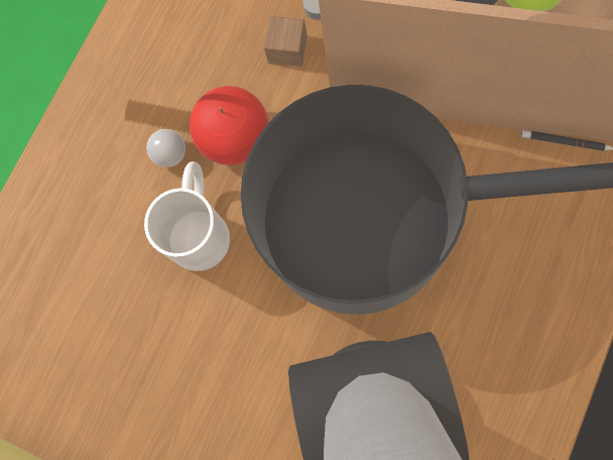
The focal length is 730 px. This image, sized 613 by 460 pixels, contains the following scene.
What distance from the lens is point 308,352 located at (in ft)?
2.38

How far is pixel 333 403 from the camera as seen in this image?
48.9 centimetres

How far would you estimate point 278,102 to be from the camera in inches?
30.99

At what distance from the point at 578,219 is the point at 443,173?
14.8 cm

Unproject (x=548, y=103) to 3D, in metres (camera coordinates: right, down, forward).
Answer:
(0.230, -0.120, 0.684)

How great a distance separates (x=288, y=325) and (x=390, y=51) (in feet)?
0.94

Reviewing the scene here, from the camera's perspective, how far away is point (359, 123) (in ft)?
2.43

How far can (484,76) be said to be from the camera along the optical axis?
0.65 metres

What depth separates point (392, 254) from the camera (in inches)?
29.00

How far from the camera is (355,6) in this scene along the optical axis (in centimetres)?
57.5

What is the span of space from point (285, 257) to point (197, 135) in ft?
0.50

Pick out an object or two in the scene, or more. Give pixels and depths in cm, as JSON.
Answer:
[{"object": "ball", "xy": [165, 147], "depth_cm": 74.6}, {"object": "mug", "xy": [188, 225], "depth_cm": 76.1}, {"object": "cube", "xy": [285, 41], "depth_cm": 76.1}, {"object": "pen", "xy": [566, 140], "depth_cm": 74.3}]

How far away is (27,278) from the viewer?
0.77 meters

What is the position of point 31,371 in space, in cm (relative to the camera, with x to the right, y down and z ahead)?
(-27.8, 14.3, 74.6)
